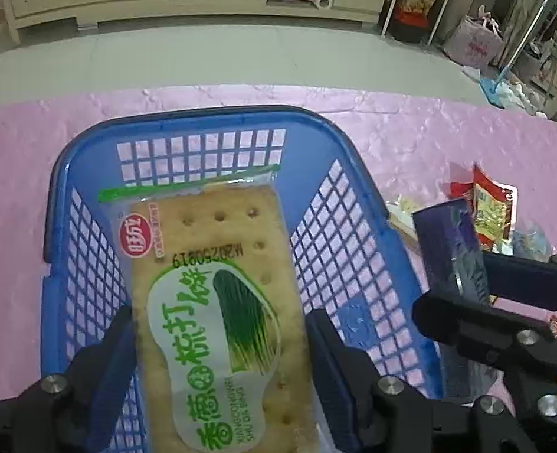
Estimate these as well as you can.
Q1. Estimate how far pixel x=40, y=389 lies from pixel x=255, y=239 in the physical scene.
A1. 7.8 cm

Q2. how far away is pixel x=40, y=389 from the camera in this shot
A2. 6.2 cm

Q3. Give the 3D distance separating pixel x=383, y=30 and pixel x=17, y=80.
A3. 162.2 cm

Q4. closer one? pixel x=17, y=80 / pixel x=255, y=239
A4. Pixel x=255, y=239

Q5. dist pixel x=30, y=5 to pixel x=2, y=408?
A5. 162.3 cm

Q6. Given pixel x=30, y=5 and pixel x=2, y=408, return the one closer to the camera.
A6. Pixel x=2, y=408

